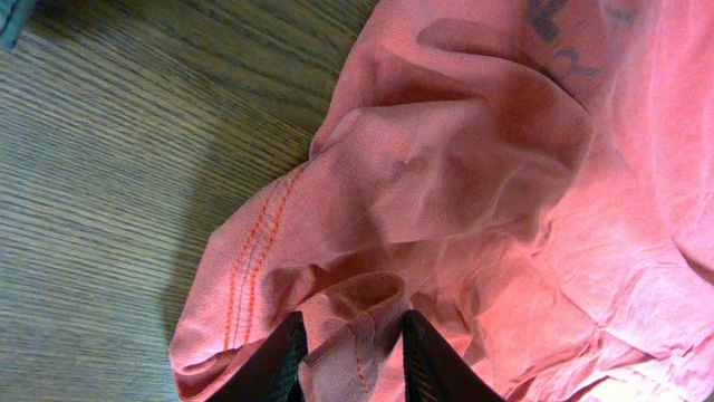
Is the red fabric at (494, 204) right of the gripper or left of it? Right.
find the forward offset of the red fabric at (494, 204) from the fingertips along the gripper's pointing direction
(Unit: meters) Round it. 0.08 m.
